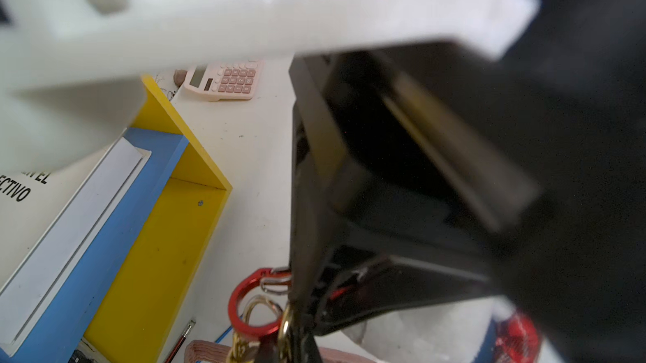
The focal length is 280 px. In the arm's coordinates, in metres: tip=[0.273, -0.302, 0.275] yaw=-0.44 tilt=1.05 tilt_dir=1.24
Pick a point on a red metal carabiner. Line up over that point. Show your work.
Red metal carabiner: at (254, 333)
Spot straight below the gripper: (289, 338)
Gap right in the image ≈ -0.011 m
Gap up in the image ≈ 0.002 m
Image right, in the arm's axes = (cos(yaw), sin(yaw)) = (cos(-0.44), sin(-0.44)) = (0.905, -0.426)
Image up, in the arm's axes = (-sin(yaw), cos(yaw)) = (0.426, 0.905)
Move = gap right · image right + gap up · image up = -0.011 · (0.905, -0.426) + 0.002 · (0.426, 0.905) = (-0.009, 0.006) m
Target = tip + move = (0.273, -0.302) + (-0.009, 0.006) = (0.264, -0.296) m
Distance to move = √((-0.009)² + 0.006²) = 0.011 m
Lined up before moving (within 0.02 m)? 0.011 < 0.02, so yes
